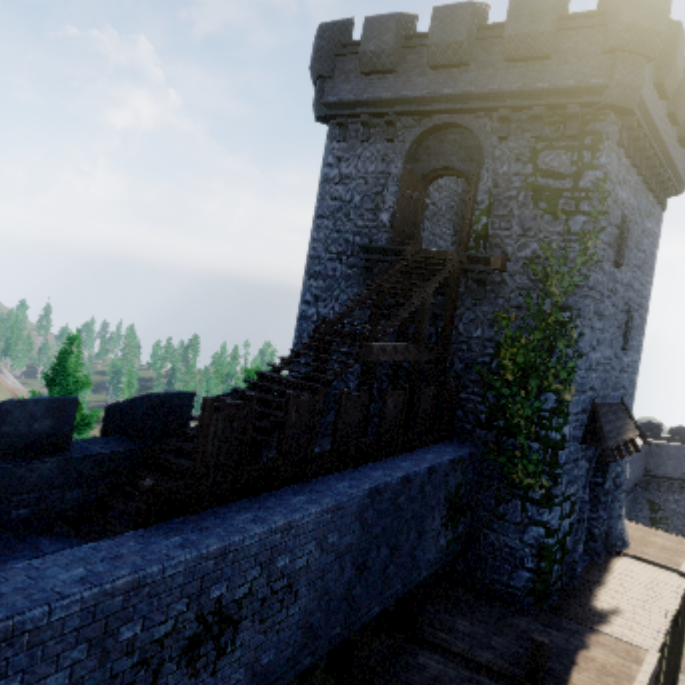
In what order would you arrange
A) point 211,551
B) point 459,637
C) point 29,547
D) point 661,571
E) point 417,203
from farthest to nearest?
point 661,571 → point 417,203 → point 459,637 → point 29,547 → point 211,551

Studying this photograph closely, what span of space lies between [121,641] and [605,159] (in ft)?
53.4

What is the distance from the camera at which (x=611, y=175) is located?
58.3ft

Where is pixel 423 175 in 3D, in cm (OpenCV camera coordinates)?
(269, -556, 2071)

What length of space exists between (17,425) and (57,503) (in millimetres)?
1586

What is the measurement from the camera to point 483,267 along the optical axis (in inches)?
733

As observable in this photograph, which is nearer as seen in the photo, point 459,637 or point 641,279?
point 459,637

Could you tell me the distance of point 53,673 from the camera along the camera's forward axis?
661 cm

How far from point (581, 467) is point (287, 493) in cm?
1200

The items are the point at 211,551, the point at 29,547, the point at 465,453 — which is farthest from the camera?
the point at 465,453

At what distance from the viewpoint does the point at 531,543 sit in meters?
18.0

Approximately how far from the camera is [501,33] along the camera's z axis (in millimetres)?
18410

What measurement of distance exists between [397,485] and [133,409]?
5.63m

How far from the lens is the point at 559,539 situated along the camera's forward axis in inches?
743

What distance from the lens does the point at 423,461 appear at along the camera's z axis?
15492 mm

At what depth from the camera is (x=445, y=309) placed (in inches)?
752

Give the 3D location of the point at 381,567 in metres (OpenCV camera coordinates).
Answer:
(0.82, 4.58, 13.51)

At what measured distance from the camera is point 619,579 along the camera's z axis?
71.0 ft

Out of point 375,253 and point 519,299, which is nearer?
point 519,299

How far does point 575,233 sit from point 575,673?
10.9 meters

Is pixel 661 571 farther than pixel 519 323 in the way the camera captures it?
Yes

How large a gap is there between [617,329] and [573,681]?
36.5 feet

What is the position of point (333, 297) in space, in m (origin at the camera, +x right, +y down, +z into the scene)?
(-0.28, -1.64, 22.11)
